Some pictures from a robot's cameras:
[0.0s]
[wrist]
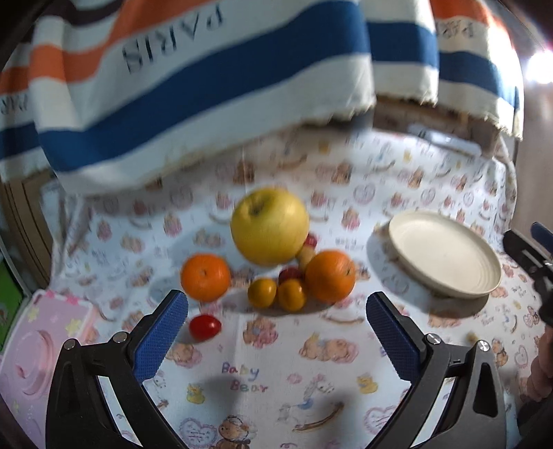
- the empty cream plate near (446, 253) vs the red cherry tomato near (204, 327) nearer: the red cherry tomato
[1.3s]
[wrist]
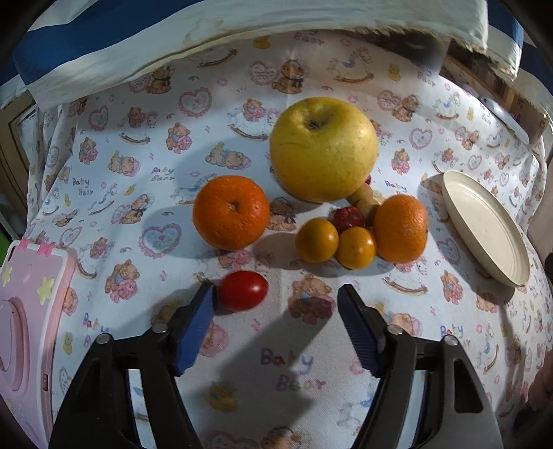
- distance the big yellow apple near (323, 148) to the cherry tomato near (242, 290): 9.7 centimetres
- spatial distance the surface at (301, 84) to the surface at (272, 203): 12.2 centimetres
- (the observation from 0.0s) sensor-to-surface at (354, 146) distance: 24.9 centimetres
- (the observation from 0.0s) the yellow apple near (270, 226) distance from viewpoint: 19.9 centimetres
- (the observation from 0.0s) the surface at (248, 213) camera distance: 21.6 centimetres
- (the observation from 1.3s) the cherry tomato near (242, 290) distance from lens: 10.6 centimetres
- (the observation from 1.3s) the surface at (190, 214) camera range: 16.4 centimetres
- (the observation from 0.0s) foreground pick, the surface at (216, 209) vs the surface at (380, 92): the surface at (380, 92)
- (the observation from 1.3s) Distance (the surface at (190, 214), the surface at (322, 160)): 11.0 centimetres
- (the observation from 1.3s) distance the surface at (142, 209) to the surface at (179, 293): 9.3 centimetres
